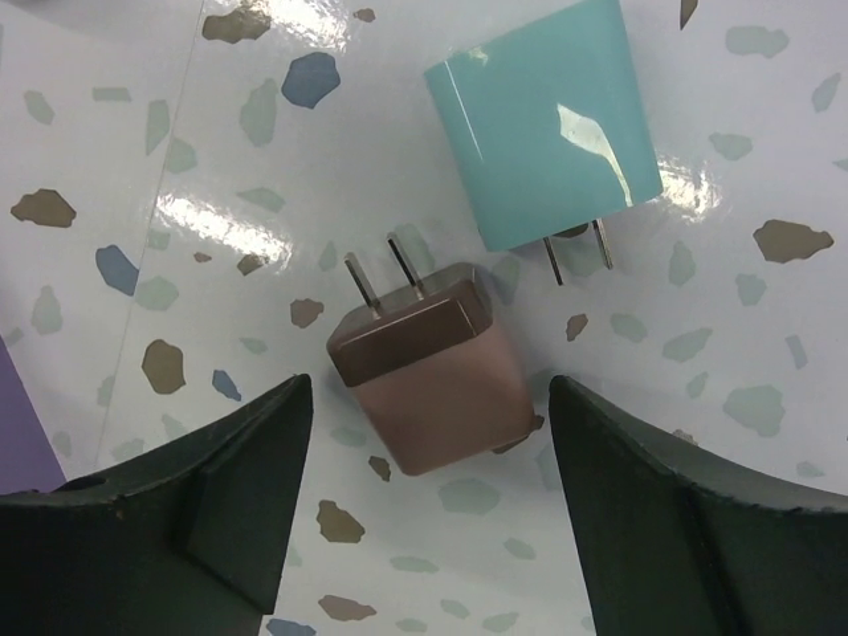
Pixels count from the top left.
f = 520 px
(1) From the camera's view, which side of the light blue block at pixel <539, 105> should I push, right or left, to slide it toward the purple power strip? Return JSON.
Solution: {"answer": "right"}
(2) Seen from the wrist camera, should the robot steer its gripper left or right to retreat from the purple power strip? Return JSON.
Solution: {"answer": "right"}
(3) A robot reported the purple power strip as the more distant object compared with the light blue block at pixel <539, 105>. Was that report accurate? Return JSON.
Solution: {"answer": "yes"}
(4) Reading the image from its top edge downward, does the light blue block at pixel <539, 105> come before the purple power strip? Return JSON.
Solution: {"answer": "yes"}
